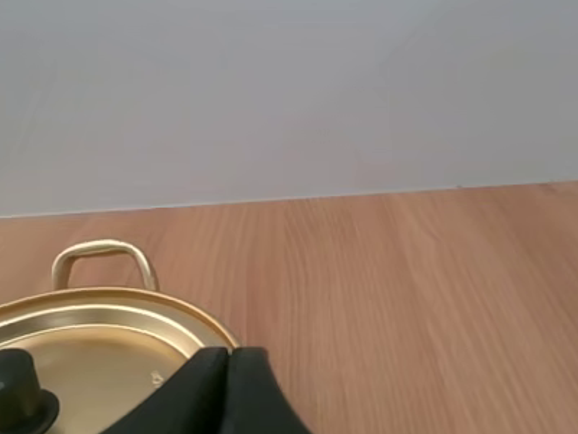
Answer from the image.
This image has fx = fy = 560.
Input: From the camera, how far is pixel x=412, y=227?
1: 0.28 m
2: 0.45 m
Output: 2
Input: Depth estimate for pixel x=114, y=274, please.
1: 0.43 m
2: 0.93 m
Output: 1
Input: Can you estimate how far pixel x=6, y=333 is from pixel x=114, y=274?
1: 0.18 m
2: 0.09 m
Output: 1
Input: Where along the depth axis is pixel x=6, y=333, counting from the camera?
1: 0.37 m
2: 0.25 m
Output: 2
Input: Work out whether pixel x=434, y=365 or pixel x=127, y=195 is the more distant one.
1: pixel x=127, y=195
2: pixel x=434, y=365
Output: 1
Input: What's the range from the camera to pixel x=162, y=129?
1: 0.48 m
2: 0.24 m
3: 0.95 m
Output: 1
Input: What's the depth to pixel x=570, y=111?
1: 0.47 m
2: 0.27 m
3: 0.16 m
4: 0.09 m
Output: 1
